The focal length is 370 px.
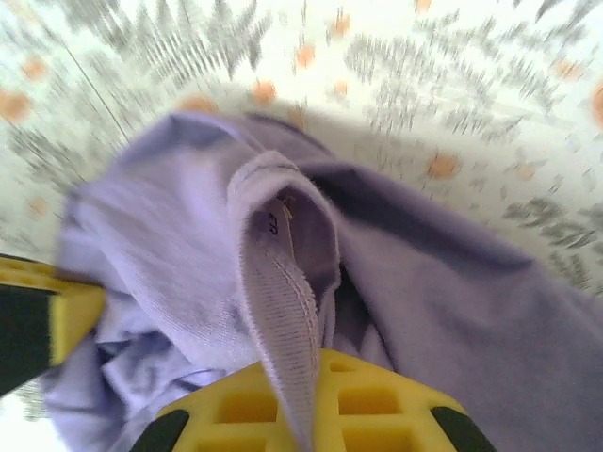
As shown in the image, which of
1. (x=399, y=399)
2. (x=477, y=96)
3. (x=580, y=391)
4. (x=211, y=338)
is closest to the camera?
(x=399, y=399)

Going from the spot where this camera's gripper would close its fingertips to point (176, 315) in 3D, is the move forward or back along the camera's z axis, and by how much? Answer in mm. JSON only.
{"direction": "forward", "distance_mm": 54}

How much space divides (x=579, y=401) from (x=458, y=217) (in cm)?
10.4

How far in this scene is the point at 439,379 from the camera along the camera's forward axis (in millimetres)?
178

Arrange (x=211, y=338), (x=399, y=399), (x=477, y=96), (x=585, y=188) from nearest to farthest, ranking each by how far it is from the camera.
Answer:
(x=399, y=399) → (x=211, y=338) → (x=585, y=188) → (x=477, y=96)

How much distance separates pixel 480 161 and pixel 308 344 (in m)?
0.200

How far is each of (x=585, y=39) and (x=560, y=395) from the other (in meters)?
0.222

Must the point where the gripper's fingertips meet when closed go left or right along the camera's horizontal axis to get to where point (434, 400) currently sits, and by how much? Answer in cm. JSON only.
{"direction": "right", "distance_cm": 2.2}

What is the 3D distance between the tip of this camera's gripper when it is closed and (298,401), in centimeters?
3.0

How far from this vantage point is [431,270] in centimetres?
20.1

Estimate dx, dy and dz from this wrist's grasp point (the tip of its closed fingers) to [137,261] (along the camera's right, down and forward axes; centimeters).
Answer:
(-7.1, -2.1, 6.0)

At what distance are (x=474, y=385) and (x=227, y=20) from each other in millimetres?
311

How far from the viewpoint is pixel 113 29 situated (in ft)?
1.053

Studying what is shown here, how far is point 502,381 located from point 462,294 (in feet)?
0.150

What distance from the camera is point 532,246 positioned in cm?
21.2

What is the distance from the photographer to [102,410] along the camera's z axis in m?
0.175

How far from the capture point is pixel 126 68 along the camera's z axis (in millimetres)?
306

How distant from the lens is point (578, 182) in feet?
0.709

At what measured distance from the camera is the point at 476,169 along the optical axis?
22.9 cm

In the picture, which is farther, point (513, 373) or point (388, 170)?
point (388, 170)

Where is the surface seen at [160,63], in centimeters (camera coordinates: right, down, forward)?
(-11.8, -13.3, 30.0)

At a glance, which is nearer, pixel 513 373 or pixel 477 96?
pixel 513 373

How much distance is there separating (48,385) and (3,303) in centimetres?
5.2

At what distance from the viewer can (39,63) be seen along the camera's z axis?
1.074ft

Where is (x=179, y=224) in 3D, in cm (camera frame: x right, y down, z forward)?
(-5.3, -0.1, 15.8)

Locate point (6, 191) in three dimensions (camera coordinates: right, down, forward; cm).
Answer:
(-24.3, -2.8, 29.6)

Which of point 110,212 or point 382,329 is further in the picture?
point 382,329
